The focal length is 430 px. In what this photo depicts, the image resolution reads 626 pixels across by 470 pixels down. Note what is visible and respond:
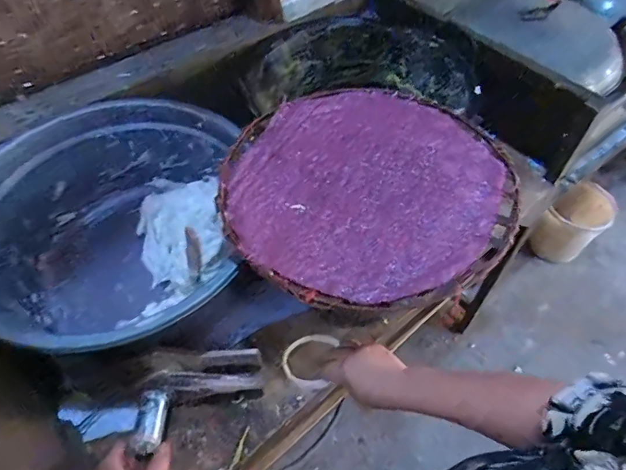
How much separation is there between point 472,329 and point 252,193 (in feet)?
3.705

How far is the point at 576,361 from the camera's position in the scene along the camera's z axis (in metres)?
1.354

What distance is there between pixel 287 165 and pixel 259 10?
1.864 feet

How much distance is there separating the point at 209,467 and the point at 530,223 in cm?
128.7

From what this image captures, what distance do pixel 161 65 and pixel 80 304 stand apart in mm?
564

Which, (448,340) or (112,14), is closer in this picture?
(112,14)

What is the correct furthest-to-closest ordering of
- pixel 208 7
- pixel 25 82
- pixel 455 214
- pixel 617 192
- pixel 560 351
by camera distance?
pixel 617 192, pixel 560 351, pixel 208 7, pixel 25 82, pixel 455 214

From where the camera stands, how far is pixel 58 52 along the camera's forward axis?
0.846m

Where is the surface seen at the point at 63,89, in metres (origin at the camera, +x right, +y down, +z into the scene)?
(-0.498, -0.291, 0.905)

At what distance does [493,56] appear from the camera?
2.611 ft

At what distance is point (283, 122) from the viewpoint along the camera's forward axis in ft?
2.087

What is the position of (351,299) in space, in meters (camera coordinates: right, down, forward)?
(0.043, 0.070, 0.471)

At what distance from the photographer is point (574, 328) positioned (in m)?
1.405

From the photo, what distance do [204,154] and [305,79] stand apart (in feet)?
0.975

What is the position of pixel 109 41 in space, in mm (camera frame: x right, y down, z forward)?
(-406, -388, 900)

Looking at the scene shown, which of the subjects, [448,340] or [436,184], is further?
[448,340]

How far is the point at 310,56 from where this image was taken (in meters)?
0.902

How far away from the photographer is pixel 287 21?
1.009m

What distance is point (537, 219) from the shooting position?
1.400 m

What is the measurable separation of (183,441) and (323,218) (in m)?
0.352

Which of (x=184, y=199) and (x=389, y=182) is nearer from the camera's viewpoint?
(x=389, y=182)

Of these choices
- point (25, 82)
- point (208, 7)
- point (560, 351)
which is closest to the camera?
point (25, 82)

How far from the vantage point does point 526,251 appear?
1505 mm
